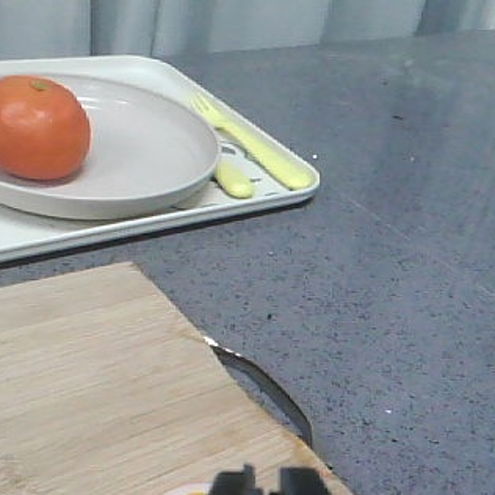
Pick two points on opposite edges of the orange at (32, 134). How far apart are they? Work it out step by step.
True size ≈ 6.5 cm
Opposite edges: (32, 75), (32, 179)
Size in pixels = 179 - 75 = 104 px
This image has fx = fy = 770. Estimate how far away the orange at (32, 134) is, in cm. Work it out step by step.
Depth = focal length × true size / size in pixels = 770 × 6.5 / 104 = 48.1 cm
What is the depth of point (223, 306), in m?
0.446
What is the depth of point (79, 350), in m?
0.368
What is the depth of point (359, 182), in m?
0.615
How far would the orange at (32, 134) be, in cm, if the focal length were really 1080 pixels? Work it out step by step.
Depth = focal length × true size / size in pixels = 1080 × 6.5 / 104 = 67.5 cm
